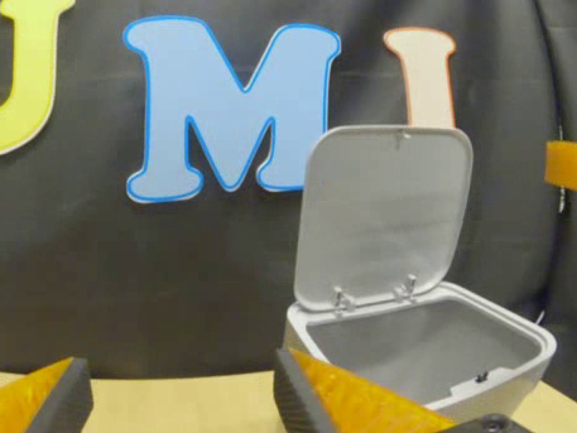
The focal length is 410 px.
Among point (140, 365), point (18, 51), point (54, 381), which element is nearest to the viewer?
point (54, 381)

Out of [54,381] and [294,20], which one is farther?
[294,20]

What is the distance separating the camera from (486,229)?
819 mm

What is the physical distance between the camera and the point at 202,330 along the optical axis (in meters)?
0.696

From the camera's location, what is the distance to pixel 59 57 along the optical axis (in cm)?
52.3

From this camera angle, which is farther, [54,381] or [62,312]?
[62,312]

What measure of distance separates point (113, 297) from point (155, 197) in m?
0.212

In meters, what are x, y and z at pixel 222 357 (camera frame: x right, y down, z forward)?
(-0.110, 0.307, 0.721)

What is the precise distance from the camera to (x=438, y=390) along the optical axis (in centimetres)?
42.9

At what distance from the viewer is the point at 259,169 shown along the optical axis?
2.182 feet

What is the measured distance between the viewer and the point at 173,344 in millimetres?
682

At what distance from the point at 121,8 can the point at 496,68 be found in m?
0.795

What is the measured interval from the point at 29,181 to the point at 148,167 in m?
0.199

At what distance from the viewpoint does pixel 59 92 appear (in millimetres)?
534

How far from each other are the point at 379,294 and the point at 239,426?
0.346 metres

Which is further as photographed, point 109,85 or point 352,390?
point 109,85

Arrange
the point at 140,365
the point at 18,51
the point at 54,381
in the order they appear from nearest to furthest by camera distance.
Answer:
1. the point at 54,381
2. the point at 18,51
3. the point at 140,365

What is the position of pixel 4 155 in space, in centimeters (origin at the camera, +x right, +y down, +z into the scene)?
(-44.6, -10.5, 51.8)

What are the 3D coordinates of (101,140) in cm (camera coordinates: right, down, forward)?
(-29.1, -13.5, 57.3)

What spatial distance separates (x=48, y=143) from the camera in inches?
21.35

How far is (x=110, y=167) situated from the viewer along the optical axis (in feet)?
1.924

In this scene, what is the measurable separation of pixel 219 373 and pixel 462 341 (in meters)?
0.477

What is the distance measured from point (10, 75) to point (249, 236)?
513 millimetres
